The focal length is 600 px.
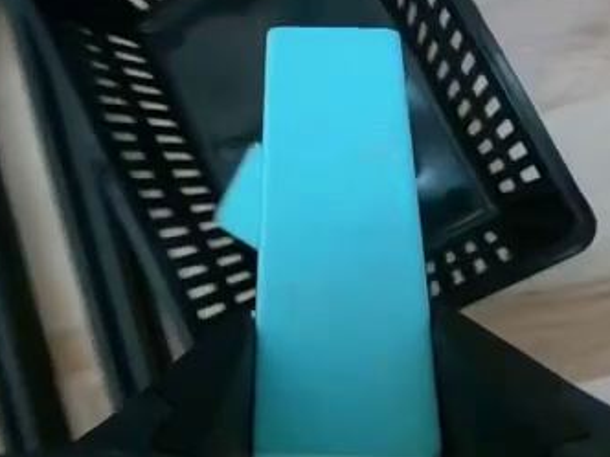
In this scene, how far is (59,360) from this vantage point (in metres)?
0.240

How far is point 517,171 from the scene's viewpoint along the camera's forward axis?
0.573 ft

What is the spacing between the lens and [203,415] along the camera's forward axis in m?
0.067

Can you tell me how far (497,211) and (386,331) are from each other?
0.381 ft

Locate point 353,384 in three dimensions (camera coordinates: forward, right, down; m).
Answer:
(0.093, 0.007, 0.024)

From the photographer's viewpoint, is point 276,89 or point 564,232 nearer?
point 276,89

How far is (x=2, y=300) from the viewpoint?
0.231 meters

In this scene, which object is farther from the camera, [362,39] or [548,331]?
[548,331]

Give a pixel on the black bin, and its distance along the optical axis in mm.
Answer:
(519, 175), 175 mm

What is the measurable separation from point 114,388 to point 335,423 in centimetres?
14.9

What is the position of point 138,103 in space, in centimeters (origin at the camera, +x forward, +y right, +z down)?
(21.3, -6.0, -4.5)

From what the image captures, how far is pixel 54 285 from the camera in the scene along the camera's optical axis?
24.2cm

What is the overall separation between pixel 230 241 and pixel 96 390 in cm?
8.9

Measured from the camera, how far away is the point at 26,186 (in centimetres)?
24.5

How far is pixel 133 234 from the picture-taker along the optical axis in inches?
6.98

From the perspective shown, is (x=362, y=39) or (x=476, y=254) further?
(x=476, y=254)

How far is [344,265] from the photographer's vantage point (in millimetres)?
103

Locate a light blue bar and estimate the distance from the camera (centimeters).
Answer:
[335,230], 10.6 centimeters

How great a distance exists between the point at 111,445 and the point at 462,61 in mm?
150
